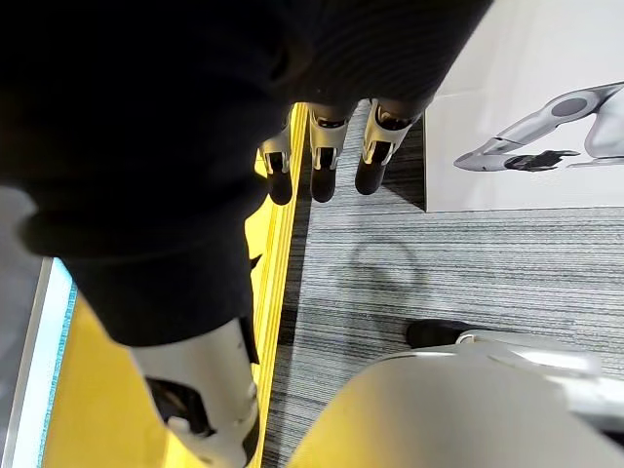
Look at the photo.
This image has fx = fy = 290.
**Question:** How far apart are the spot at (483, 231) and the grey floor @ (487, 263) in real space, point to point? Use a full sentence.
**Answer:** The 3D distance between the spot at (483, 231) and the grey floor @ (487, 263) comes to 2.3in.

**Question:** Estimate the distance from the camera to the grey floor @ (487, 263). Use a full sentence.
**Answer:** The range from the camera to the grey floor @ (487, 263) is 20.0in.

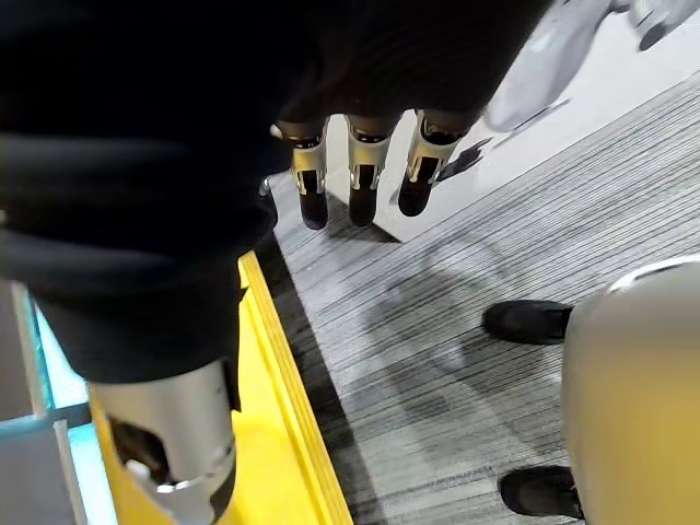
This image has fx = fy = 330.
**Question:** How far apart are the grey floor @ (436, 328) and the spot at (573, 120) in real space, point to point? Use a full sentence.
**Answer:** The 3D distance between the grey floor @ (436, 328) and the spot at (573, 120) comes to 13.6in.

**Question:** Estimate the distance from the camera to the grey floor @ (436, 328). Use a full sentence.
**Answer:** The range from the camera to the grey floor @ (436, 328) is 22.0in.

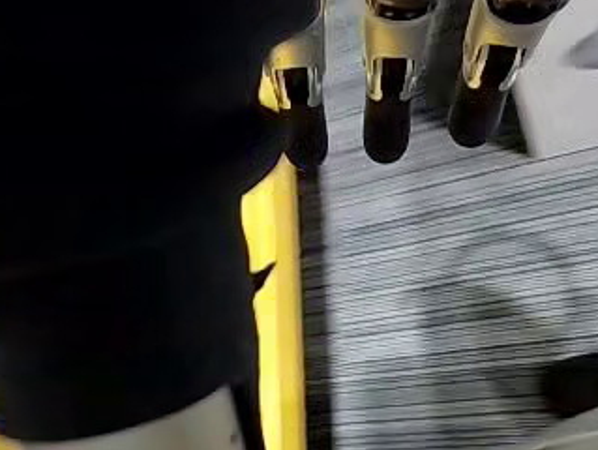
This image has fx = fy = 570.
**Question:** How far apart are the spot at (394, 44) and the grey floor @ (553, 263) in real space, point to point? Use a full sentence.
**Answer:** The 3D distance between the spot at (394, 44) and the grey floor @ (553, 263) comes to 18.0in.

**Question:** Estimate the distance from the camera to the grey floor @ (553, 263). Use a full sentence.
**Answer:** The range from the camera to the grey floor @ (553, 263) is 21.1in.

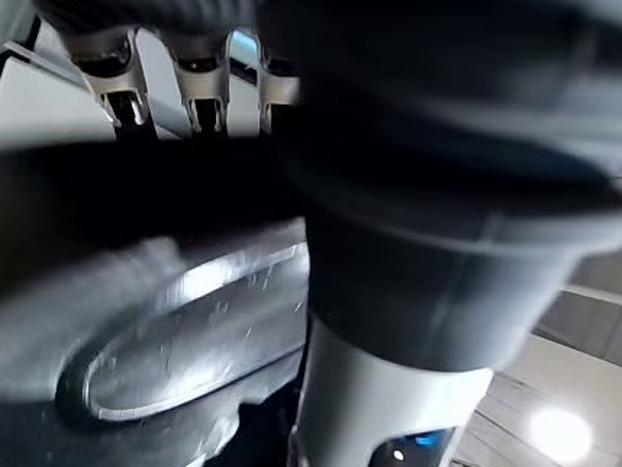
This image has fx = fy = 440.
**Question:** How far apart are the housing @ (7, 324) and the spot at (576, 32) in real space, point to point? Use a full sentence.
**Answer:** The 3D distance between the housing @ (7, 324) and the spot at (576, 32) comes to 3.4in.

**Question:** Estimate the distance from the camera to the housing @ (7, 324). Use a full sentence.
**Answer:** The range from the camera to the housing @ (7, 324) is 2.6in.

